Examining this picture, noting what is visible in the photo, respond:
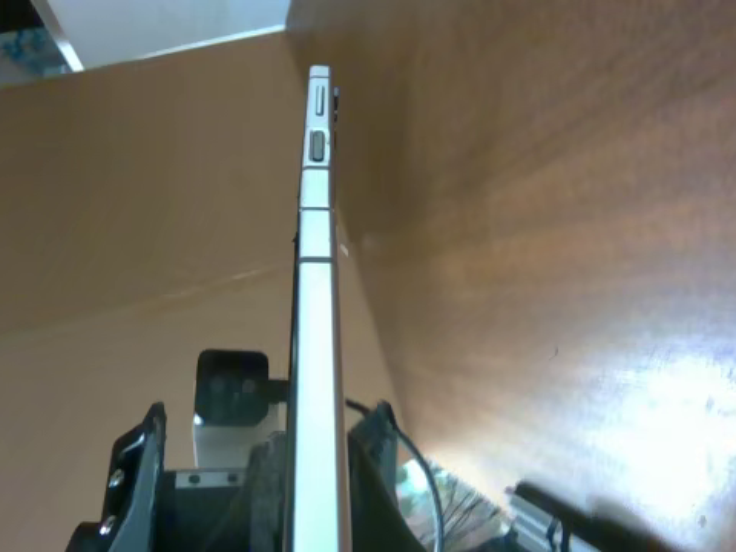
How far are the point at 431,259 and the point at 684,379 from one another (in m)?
0.324

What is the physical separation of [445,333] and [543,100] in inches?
13.19

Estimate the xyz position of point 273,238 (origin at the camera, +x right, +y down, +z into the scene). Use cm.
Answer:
(-16.8, -6.6, 86.8)

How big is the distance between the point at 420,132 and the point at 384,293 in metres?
0.324

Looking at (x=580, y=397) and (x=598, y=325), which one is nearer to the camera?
(x=598, y=325)

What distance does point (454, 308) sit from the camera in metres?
0.600

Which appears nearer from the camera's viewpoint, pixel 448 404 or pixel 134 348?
pixel 448 404

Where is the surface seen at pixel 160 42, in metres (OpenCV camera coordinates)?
(-0.354, -0.399, 0.815)

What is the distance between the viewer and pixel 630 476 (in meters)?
0.405

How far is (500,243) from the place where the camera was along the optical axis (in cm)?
47.6

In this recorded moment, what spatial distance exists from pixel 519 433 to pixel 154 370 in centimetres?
57.8

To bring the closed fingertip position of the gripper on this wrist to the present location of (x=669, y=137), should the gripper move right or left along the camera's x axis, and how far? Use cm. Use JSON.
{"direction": "right", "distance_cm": 17.8}

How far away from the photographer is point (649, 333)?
1.142 feet

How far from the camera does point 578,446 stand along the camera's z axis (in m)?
0.457

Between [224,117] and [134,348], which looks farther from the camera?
[224,117]

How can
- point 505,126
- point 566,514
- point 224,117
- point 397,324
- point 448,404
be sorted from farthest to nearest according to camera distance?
1. point 224,117
2. point 397,324
3. point 448,404
4. point 566,514
5. point 505,126

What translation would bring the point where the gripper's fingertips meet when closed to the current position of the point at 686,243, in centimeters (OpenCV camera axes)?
(19.3, -5.4, 21.1)

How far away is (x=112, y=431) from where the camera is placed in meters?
0.778

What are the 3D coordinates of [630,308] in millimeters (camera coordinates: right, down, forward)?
(179, 23, 358)

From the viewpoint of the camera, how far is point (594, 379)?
0.412 m

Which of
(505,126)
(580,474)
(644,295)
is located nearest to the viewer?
(644,295)

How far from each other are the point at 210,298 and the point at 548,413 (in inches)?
22.35

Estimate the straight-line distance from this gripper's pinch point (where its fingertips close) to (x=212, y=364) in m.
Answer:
0.216

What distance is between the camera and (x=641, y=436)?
383mm

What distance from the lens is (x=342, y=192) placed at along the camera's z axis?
2.841 feet

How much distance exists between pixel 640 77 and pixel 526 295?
0.693 ft

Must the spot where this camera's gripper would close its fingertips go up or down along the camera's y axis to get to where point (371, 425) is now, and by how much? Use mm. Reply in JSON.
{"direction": "down", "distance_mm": 31}
